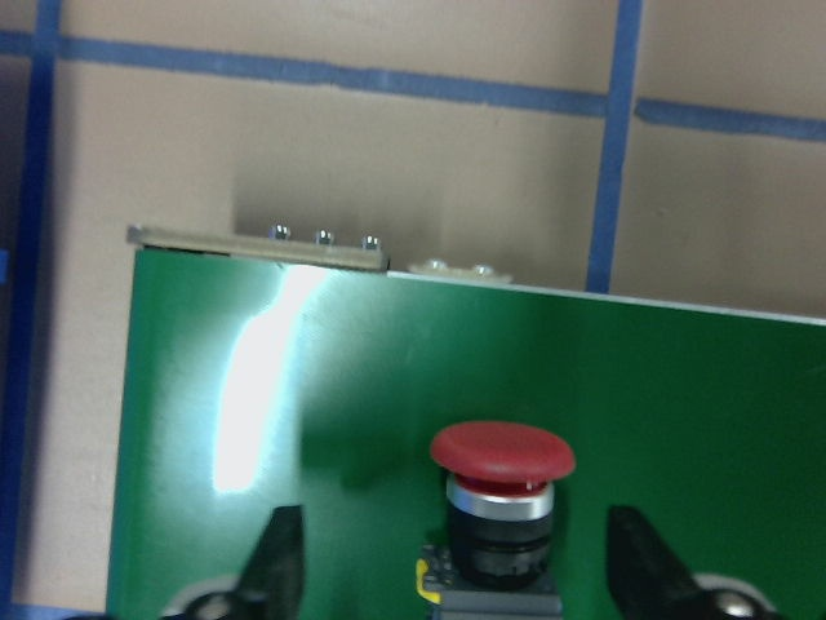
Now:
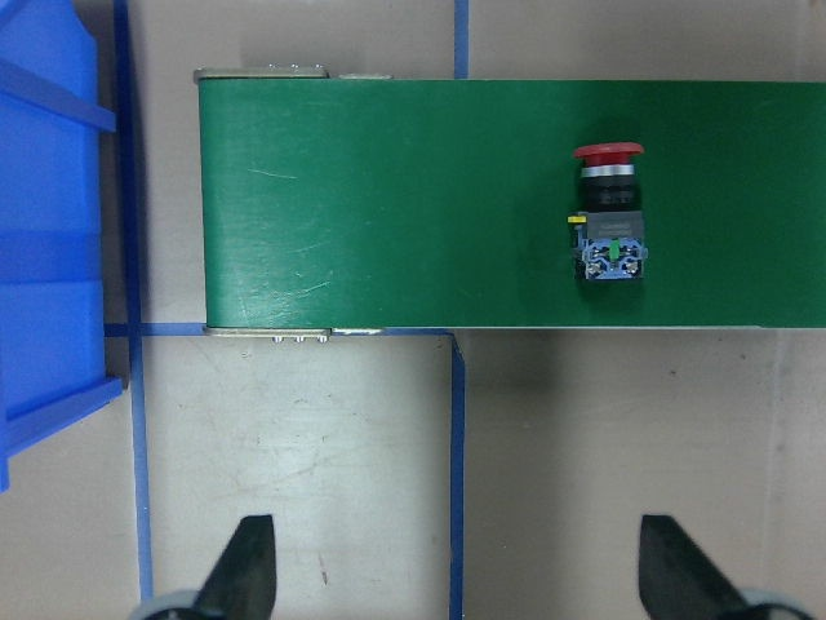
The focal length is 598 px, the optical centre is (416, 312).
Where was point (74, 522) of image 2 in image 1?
out of view
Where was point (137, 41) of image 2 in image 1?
[63, 141]
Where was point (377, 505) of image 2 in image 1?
out of view
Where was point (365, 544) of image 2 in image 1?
out of view
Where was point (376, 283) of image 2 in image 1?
out of view
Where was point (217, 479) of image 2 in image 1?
out of view
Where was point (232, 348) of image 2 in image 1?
out of view
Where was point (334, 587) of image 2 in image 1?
out of view
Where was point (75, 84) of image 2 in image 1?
out of view
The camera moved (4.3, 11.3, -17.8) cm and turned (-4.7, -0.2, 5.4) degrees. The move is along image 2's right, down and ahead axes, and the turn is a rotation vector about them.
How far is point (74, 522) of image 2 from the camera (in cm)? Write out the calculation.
Same point in image 1: out of view, so can't triangulate
Estimated depth ≈ 45.8 cm
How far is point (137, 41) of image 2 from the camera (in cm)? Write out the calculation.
Same point in image 1: (63, 141)
Lens distortion: small
Corrected for the turn = (63, 141) rotated by (4.7, 0.2, -5.4) degrees = (40, 122)
Disparity in x = 40 − 137 = -97 px
Pixels from centre = 40 − 416 = -376 px
Depth = (focal length × move right − pixels from centre × move ahead) / disparity = (598 × 4.3 − (-376) × (-17.8)) / (-97) = (2571.4 − 6692.8) / (-97) = -4121.4 / (-97) = 42.5 cm
